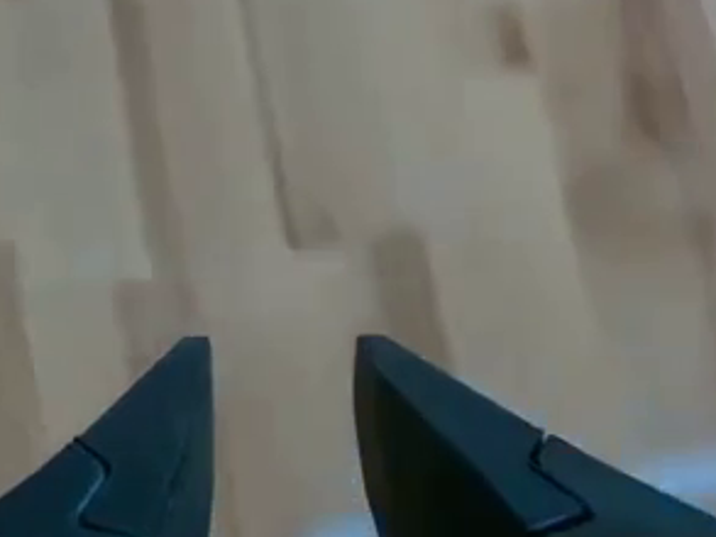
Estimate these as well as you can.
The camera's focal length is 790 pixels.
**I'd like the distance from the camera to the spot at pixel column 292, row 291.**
The camera is 0.25 m from the spot at pixel column 292, row 291.

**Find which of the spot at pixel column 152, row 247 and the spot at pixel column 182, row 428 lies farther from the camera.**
It would be the spot at pixel column 152, row 247.

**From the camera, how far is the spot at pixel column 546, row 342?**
I'd estimate 0.26 m.

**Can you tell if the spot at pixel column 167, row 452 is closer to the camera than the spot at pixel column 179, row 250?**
Yes

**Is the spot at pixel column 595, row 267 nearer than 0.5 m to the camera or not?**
Yes

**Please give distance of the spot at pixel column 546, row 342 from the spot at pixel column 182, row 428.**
I'd say 0.20 m.

